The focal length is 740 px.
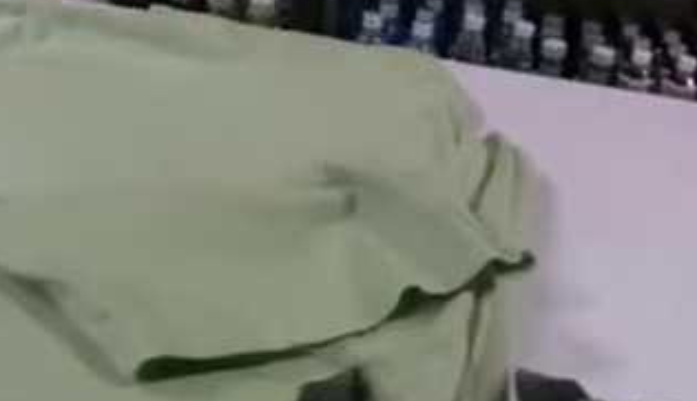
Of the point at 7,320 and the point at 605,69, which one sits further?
the point at 605,69

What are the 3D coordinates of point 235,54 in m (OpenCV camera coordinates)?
(-0.063, -0.083, 0.433)

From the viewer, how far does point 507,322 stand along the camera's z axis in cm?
25.1

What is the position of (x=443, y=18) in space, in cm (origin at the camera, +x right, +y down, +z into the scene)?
(16.5, -30.7, 125.7)

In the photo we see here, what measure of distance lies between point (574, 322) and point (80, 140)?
23.1 centimetres

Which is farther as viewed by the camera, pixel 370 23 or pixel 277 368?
pixel 370 23

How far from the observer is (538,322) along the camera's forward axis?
26.4cm

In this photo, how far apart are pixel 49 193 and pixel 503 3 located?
1116 mm

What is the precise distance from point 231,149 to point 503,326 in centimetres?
16.0

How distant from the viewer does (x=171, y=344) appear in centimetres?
23.6

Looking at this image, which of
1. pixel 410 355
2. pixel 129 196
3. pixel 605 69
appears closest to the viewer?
pixel 410 355

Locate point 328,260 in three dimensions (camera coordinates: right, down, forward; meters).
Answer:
(-0.007, 0.023, 0.278)

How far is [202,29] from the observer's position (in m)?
0.452

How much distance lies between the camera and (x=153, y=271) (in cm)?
26.7

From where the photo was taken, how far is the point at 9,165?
32.5cm

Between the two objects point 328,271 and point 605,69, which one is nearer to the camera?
point 328,271

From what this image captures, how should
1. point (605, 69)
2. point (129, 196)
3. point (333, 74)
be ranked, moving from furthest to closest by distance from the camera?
point (605, 69), point (333, 74), point (129, 196)

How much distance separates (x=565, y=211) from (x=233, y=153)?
0.506 ft

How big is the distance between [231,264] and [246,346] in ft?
0.136

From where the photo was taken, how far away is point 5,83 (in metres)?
0.387

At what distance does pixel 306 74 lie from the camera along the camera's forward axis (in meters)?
0.423

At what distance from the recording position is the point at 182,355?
0.232 meters

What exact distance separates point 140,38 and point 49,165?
0.139 m
